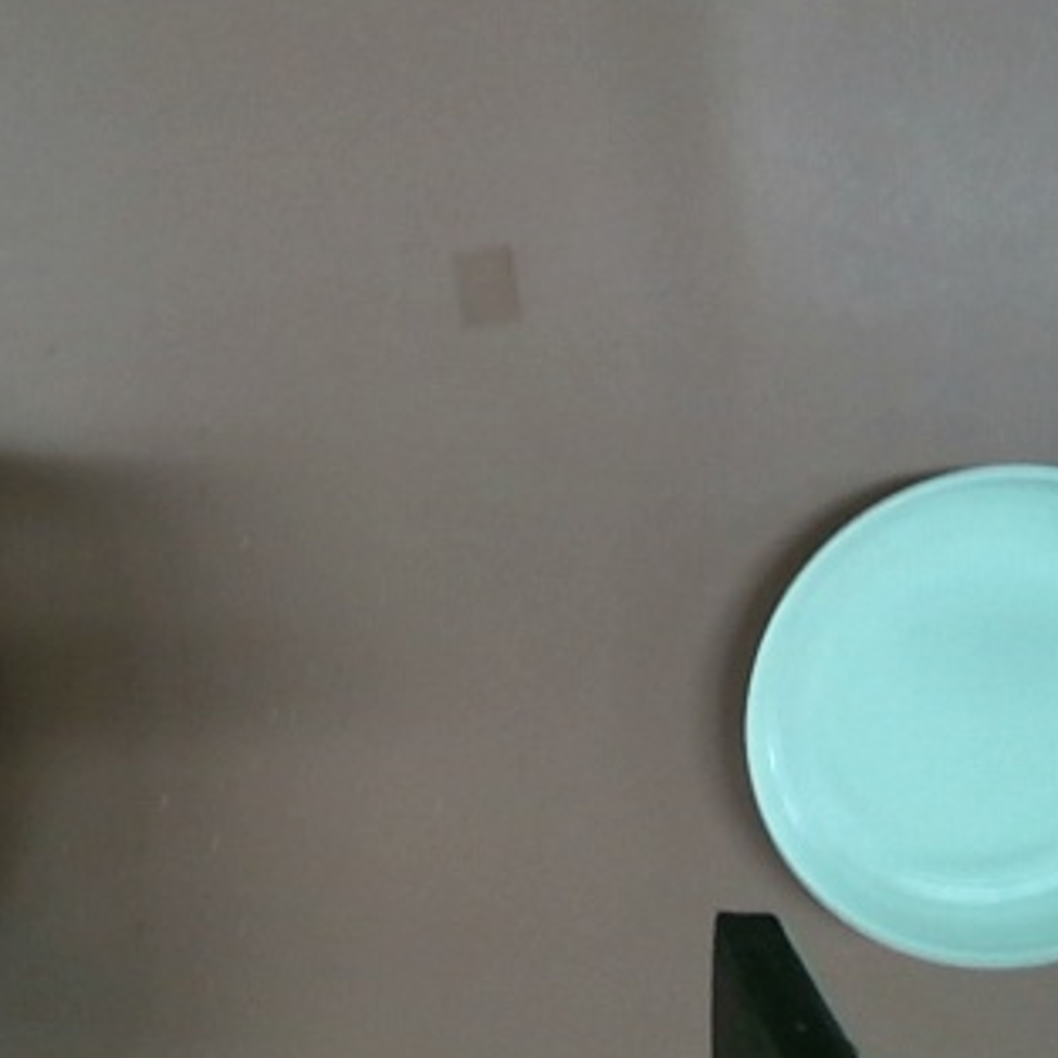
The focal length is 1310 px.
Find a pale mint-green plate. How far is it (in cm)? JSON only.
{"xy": [1008, 711], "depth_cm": 51.9}
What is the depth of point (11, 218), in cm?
52.3
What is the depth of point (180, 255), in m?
0.521
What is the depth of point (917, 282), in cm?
50.8
